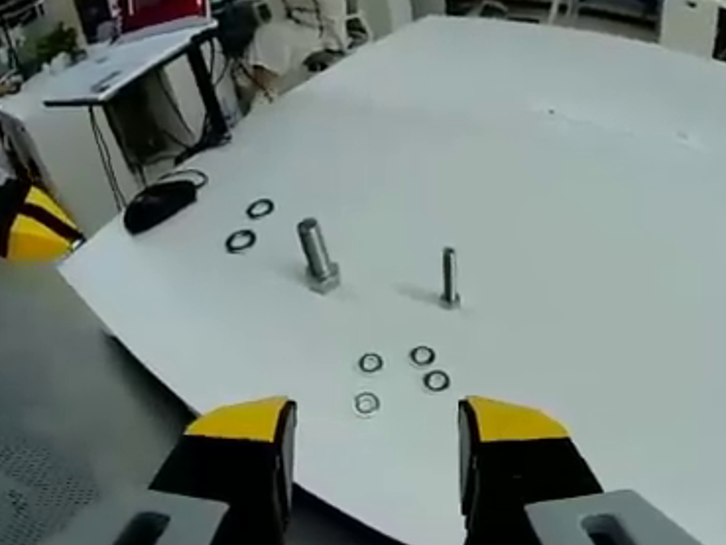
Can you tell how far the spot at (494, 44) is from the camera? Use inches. 31.8
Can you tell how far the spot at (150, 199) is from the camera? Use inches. 19.2
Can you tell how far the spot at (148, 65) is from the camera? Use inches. 20.2
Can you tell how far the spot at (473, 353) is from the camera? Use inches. 12.1
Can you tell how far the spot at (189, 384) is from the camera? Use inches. 12.7
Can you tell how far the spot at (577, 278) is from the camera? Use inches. 13.2
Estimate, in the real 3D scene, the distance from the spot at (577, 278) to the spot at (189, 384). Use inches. 13.6
